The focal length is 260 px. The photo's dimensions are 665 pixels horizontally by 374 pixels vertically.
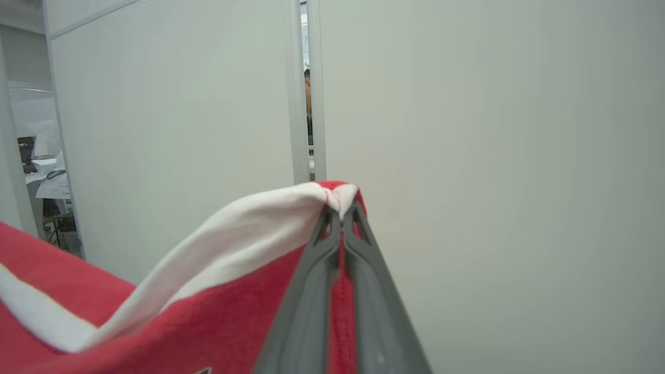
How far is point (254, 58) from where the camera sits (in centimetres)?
56.6

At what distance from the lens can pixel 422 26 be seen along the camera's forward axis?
47.1 cm

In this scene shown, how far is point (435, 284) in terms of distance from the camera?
1.817ft

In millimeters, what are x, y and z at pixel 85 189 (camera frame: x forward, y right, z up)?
(856, -854, -13)

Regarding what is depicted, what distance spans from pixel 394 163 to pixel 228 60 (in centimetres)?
44.7

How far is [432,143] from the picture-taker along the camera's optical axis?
0.51m

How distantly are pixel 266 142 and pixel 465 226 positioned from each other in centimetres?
47.0

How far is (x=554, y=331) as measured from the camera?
1.606 ft

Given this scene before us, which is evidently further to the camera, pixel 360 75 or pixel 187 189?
pixel 187 189

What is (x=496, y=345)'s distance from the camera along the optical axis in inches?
20.84

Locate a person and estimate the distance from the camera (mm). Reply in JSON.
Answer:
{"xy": [307, 98], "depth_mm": 553}

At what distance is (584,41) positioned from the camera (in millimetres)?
394

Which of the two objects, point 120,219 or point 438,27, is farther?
point 120,219

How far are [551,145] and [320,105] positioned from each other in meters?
0.44

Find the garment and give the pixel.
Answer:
(208, 311)

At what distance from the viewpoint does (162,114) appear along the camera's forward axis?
0.68m

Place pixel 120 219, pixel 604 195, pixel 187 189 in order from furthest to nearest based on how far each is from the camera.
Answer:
pixel 120 219
pixel 187 189
pixel 604 195

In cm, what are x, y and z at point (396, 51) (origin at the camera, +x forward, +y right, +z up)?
(49.5, 12.3, 26.0)

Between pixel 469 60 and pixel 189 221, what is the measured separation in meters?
0.78
